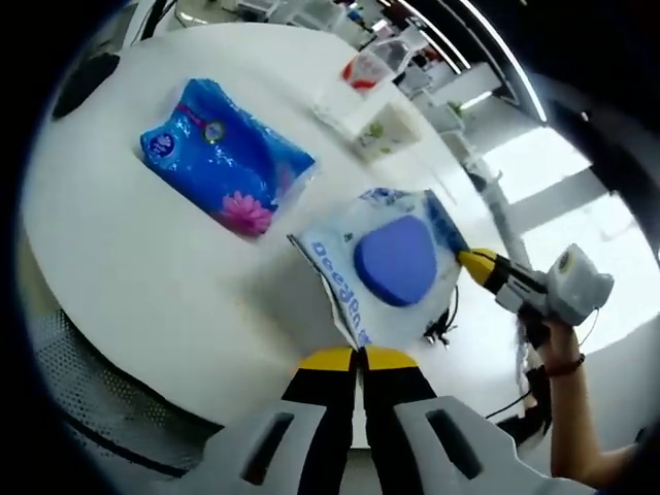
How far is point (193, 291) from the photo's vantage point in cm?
10.4

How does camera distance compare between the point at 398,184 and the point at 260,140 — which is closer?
the point at 260,140

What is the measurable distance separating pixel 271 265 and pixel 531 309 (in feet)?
0.838

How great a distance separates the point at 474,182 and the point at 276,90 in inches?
102.92

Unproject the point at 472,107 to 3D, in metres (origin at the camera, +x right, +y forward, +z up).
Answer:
(3.303, 4.317, 4.008)

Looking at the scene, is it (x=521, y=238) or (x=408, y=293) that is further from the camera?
(x=521, y=238)

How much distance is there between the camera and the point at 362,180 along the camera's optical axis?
0.263 metres

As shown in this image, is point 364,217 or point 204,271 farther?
point 364,217

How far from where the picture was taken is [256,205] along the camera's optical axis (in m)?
0.138

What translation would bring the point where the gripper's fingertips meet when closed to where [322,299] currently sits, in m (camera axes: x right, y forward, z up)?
(-0.021, 0.043, 0.015)

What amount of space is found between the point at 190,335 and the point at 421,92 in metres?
3.234

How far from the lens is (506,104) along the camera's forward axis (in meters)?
3.420

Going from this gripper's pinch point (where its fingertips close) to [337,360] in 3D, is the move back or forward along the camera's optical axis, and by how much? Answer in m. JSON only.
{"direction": "back", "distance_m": 0.035}

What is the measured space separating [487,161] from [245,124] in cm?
445.4

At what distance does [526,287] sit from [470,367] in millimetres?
209

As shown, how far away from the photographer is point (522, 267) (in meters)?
0.214

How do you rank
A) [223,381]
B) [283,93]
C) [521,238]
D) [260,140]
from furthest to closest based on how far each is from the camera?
[521,238] → [283,93] → [260,140] → [223,381]

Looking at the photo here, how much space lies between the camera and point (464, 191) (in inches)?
29.94

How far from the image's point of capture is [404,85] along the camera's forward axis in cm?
214.0

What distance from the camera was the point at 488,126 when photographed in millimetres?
3627

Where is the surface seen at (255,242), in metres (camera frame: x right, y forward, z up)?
(-0.068, 0.143, 0.008)

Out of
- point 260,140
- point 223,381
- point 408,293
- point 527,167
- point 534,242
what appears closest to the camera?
point 223,381

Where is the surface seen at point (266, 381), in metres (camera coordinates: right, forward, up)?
(-0.054, 0.114, -0.080)

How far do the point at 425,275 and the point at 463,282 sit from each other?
10.06 inches

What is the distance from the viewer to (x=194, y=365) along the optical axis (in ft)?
0.290

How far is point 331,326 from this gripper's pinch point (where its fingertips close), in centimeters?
4.2

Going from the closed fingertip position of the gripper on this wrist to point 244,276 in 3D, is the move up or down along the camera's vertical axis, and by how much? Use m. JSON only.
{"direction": "up", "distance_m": 0.036}
